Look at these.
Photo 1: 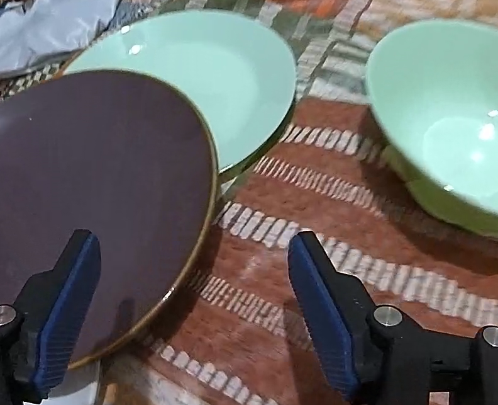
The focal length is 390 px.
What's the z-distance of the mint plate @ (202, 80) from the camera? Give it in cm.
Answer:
26.7 cm
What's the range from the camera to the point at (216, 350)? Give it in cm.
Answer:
15.7 cm
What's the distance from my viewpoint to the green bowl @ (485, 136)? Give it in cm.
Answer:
20.4 cm
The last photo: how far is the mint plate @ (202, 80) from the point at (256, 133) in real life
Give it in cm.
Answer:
7.7 cm
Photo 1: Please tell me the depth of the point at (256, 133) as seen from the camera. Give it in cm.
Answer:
21.9 cm
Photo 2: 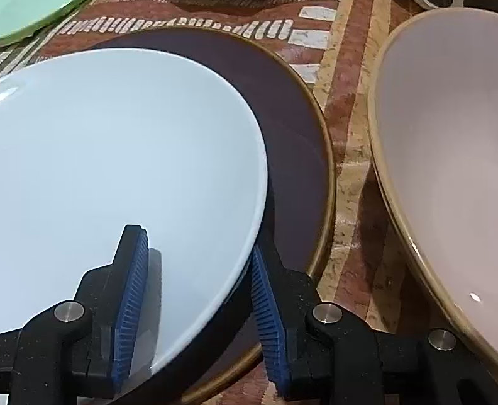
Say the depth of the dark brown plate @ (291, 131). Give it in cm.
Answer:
14.4 cm
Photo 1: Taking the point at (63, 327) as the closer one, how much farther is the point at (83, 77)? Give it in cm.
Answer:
14.2 cm
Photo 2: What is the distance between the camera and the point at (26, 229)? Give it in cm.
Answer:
13.5 cm
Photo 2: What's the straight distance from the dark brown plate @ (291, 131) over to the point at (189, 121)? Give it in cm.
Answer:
3.9 cm
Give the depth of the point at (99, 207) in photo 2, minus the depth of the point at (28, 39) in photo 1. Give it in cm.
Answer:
-38.5 cm
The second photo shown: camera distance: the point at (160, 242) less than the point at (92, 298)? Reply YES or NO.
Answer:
NO
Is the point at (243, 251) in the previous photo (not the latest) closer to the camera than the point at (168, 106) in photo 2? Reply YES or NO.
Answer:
NO
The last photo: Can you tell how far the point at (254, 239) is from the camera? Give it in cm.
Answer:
11.1 cm
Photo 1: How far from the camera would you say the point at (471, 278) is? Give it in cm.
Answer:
15.9 cm
